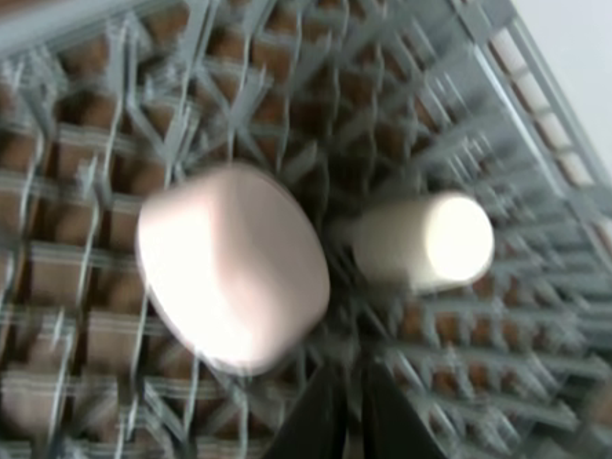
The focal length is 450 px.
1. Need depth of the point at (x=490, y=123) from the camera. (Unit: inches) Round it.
16
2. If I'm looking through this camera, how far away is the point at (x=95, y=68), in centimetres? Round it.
31
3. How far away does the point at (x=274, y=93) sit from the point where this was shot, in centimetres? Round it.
35
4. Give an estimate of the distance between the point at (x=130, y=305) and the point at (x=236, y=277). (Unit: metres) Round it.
0.11
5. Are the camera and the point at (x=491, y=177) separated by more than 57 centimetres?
No
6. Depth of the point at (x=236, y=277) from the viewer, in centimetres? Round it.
24
